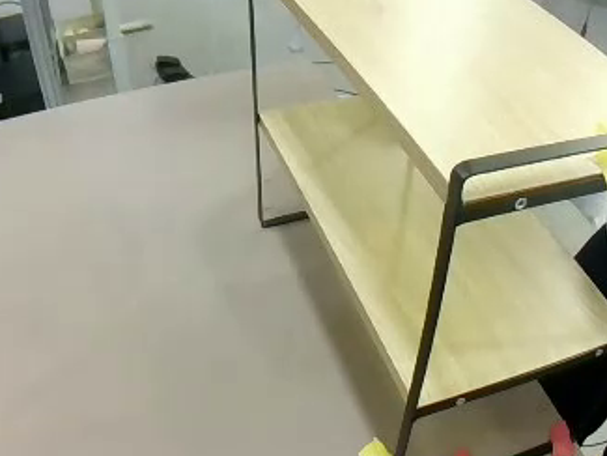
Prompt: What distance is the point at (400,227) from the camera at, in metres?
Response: 0.589 m

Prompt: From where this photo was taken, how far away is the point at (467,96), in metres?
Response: 0.412 m

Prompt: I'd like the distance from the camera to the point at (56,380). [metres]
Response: 0.652 m

